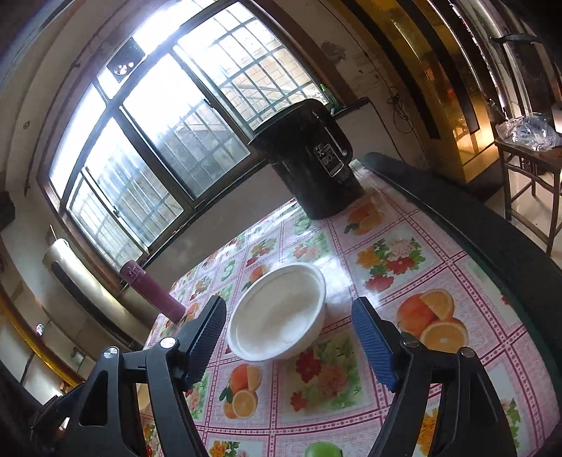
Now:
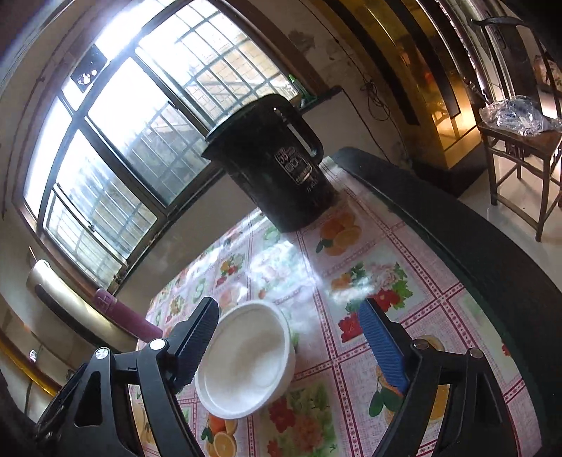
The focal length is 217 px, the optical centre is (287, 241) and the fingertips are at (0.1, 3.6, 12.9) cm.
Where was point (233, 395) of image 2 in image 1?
[260, 349]
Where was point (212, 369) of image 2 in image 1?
[243, 324]
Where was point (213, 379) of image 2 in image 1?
[244, 334]
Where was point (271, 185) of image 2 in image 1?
[309, 177]
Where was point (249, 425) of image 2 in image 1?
[274, 379]
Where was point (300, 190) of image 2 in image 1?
[332, 182]
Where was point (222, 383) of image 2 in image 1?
[252, 338]
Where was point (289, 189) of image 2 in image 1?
[323, 182]
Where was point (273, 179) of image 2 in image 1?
[310, 171]
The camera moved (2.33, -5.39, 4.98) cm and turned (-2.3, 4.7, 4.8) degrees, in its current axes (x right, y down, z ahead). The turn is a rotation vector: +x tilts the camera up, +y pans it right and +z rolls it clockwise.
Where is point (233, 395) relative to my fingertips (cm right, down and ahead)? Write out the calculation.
In image 1: (260, 349)
Lens distortion: too large to triangulate
Depth ≈ 21.6 cm
Right of the camera ≈ -6.8 cm
Down from the camera ≈ 19.3 cm
Offset = (right, down, depth) - fingertips = (-6.8, 19.3, 21.6) - (0.1, 3.6, 12.9) = (-6.9, 15.7, 8.7) cm
Between the fingers? no
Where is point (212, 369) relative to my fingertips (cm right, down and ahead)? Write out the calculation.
In image 1: (243, 324)
Lens distortion: too large to triangulate
Depth ≈ 23.7 cm
Right of the camera ≈ -9.9 cm
Down from the camera ≈ 16.8 cm
Offset = (right, down, depth) - fingertips = (-9.9, 16.8, 23.7) - (0.1, 3.6, 12.9) = (-10.0, 13.2, 10.8) cm
Between the fingers? no
